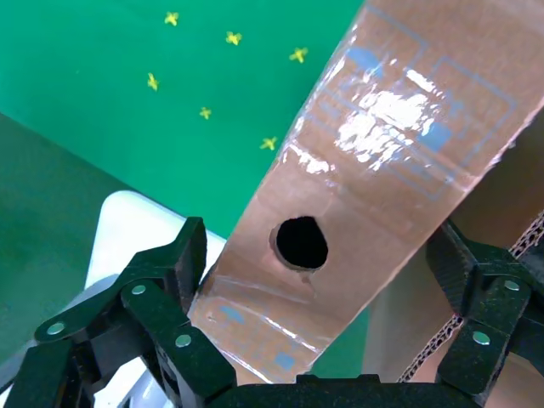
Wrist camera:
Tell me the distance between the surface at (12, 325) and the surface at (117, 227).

15.3 in

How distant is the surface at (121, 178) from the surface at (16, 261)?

11.2 in

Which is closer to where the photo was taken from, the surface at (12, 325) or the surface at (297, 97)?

the surface at (297, 97)

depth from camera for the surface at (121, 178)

17.7 in

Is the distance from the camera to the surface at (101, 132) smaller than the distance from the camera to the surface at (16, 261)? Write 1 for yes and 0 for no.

1

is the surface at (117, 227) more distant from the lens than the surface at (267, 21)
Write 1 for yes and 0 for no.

1

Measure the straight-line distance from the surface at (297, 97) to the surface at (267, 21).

2.7 in

